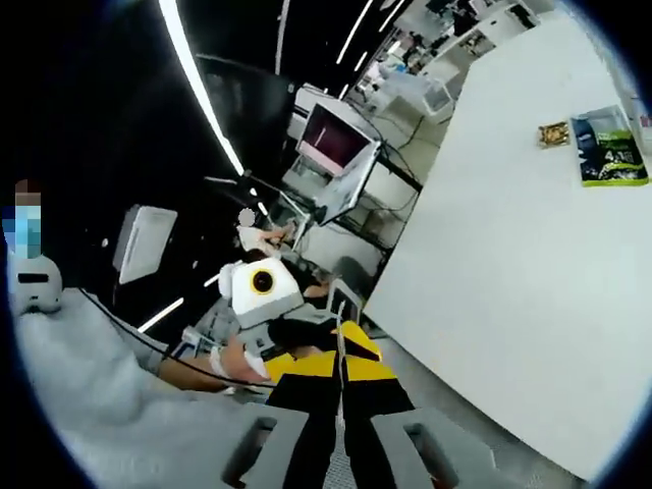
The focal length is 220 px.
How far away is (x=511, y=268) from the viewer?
0.634 ft

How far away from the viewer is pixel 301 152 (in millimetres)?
836

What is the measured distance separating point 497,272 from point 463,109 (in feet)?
1.84

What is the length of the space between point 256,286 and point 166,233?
3090mm

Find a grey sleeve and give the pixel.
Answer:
[93, 377]

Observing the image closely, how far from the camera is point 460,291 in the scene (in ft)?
0.84

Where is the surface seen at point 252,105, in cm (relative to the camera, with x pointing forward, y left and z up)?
(51.8, 27.4, 47.2)

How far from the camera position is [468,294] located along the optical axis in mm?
242

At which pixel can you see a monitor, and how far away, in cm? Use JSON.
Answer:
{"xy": [334, 140], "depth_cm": 66.6}

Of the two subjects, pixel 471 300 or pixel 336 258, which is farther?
pixel 336 258

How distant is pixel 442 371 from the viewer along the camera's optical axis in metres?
0.21

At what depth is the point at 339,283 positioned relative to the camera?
133.5 centimetres

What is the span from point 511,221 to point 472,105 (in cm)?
46.8

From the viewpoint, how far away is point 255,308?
19.7 cm

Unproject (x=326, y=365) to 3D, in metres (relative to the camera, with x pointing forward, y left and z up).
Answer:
(0.089, 0.006, -0.050)

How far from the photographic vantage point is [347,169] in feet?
2.56

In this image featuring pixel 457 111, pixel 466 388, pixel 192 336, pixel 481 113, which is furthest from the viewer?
pixel 192 336

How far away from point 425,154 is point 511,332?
107.12 inches

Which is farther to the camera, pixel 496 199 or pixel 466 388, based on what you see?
pixel 496 199
